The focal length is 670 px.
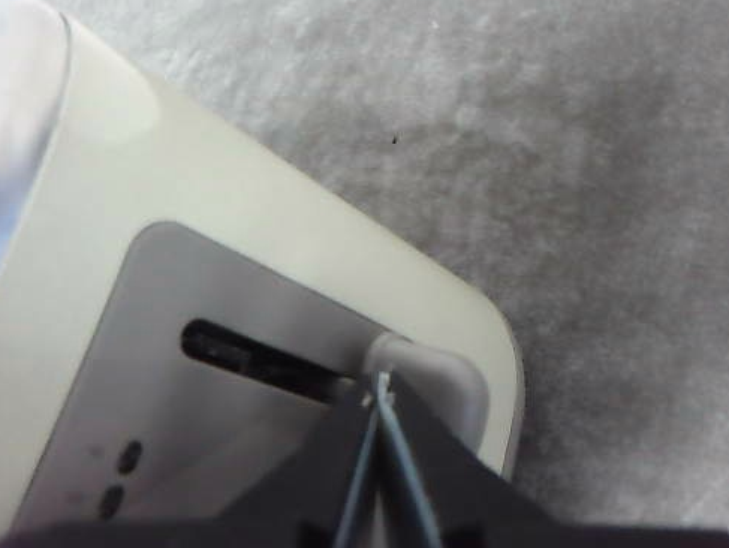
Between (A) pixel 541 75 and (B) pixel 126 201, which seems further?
(A) pixel 541 75

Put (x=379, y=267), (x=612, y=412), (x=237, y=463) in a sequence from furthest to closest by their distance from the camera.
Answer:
(x=612, y=412), (x=379, y=267), (x=237, y=463)

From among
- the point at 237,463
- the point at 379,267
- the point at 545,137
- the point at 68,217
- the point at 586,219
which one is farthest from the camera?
the point at 545,137

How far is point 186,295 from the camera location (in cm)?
11.6

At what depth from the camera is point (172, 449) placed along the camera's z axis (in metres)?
0.116

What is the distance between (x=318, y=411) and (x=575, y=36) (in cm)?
20.0

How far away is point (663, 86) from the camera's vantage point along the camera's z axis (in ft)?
0.763

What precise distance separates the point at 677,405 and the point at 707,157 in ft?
0.262

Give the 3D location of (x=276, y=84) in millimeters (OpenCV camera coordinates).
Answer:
(-52, -112, 398)

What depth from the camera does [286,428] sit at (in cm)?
13.3

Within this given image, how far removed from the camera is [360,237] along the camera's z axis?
0.157 metres

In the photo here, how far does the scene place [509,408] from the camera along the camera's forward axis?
197 mm

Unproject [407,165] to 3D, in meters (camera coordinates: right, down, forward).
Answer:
(0.019, -0.049, 0.301)

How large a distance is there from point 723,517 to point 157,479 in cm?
14.5

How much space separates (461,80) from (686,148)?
0.111m

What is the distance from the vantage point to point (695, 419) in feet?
0.618

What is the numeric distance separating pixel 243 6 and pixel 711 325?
1.251 ft

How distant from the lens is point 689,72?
9.00 inches

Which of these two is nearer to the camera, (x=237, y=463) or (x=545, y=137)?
(x=237, y=463)

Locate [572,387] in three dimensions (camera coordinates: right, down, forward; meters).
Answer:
(0.066, 0.036, 0.214)

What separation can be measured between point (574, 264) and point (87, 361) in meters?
0.170

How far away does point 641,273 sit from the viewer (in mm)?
213

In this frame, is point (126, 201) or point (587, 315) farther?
point (587, 315)
